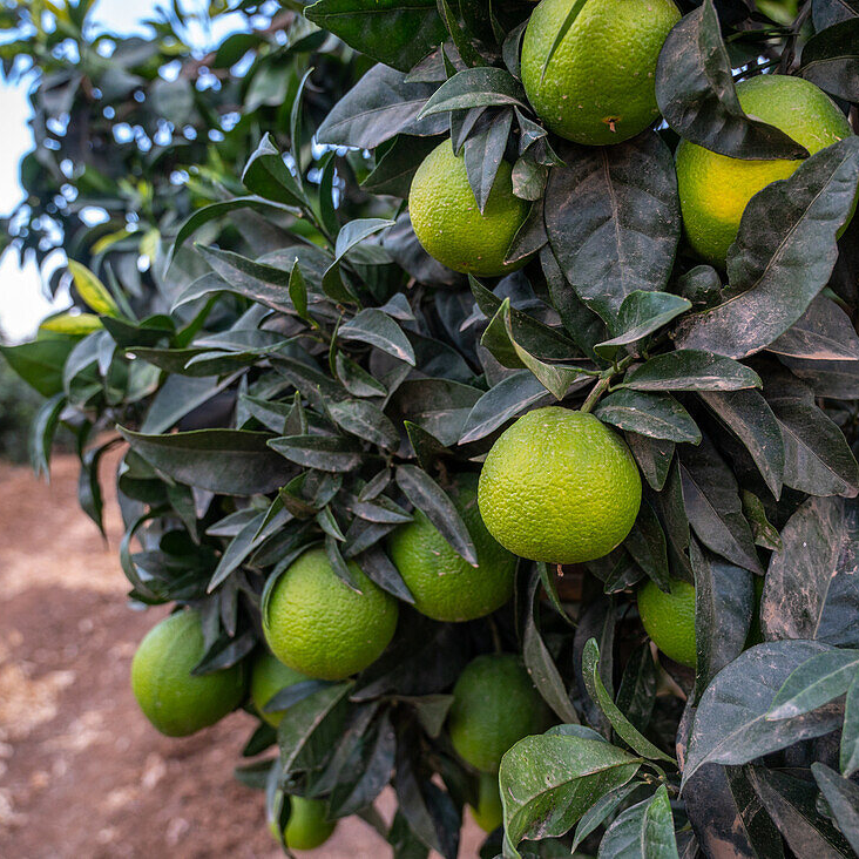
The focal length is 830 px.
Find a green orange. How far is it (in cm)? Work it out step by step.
Position in the image: (745, 177)
Edge pixels: (684, 234), (817, 87)
Size in pixels = √((817 − 684)² + (234 − 87)²) = 198 px
True size ≈ 7.8 cm
Distance from the camera = focal length × true size ÷ size in pixels = 830 × 7.8 ÷ 198 = 32.7 cm
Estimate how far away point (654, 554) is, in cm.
36.2
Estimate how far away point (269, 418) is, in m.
0.43
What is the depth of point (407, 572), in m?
0.42
